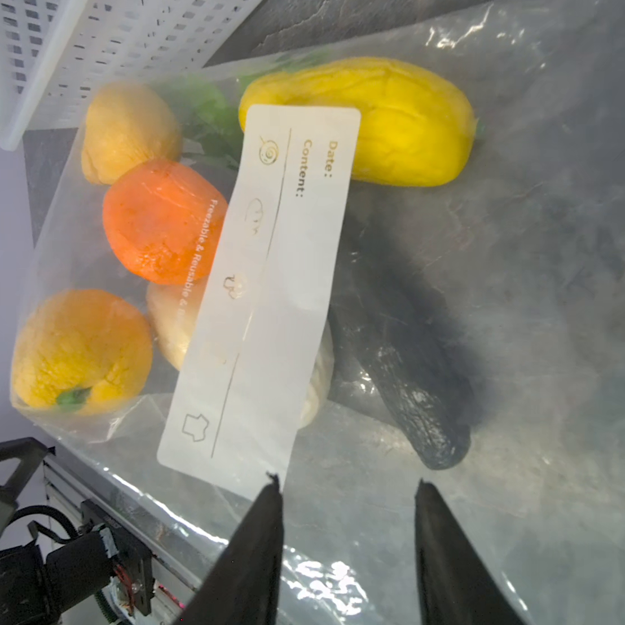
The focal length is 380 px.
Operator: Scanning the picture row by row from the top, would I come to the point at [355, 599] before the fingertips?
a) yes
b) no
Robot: b
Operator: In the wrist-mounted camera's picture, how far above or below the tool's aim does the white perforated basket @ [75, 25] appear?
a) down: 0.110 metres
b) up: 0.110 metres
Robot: b
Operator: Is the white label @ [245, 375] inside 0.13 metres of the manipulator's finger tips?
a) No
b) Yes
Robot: b
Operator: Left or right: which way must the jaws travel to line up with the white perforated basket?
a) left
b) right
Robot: a
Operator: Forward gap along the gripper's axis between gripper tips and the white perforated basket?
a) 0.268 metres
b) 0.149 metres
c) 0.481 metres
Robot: b
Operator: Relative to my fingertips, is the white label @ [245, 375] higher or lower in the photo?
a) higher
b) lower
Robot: a
